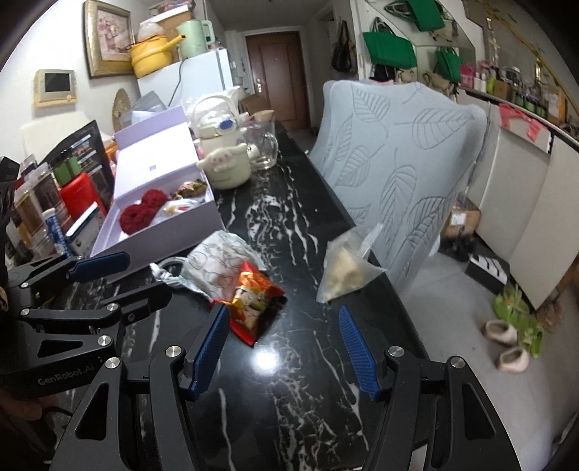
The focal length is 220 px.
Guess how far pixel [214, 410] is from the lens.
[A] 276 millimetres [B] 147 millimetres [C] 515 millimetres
B

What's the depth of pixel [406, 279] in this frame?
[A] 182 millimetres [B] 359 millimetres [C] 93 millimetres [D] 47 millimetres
B

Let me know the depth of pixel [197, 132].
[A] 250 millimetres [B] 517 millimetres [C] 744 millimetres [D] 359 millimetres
D

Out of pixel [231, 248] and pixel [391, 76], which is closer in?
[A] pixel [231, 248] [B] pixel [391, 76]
A

